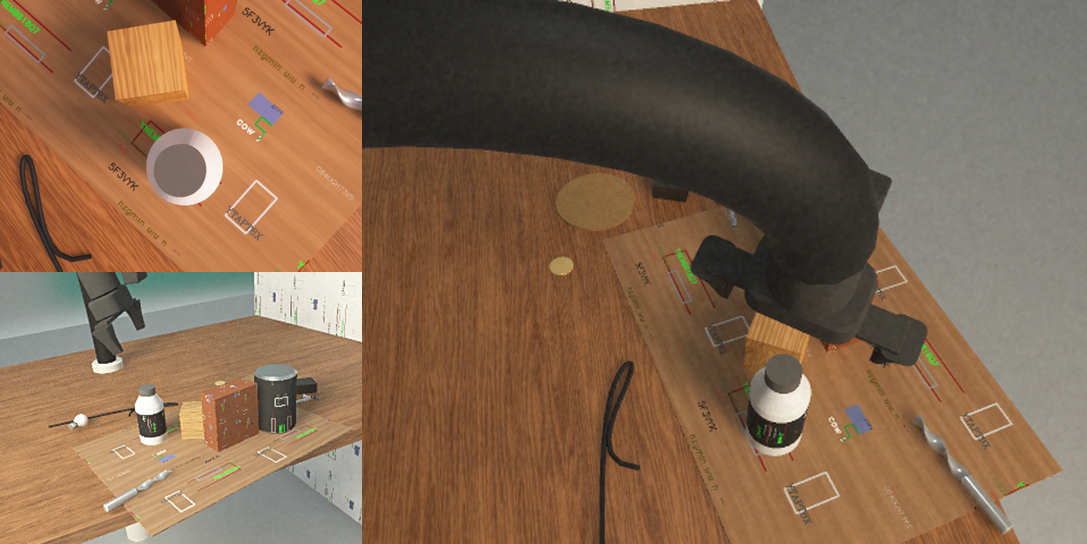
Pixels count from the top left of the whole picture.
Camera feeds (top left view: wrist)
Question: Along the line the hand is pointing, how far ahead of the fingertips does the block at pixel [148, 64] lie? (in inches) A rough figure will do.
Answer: 6 inches

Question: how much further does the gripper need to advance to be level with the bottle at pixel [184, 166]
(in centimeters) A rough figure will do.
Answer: 9 centimeters

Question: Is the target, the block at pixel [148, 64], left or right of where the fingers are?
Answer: left

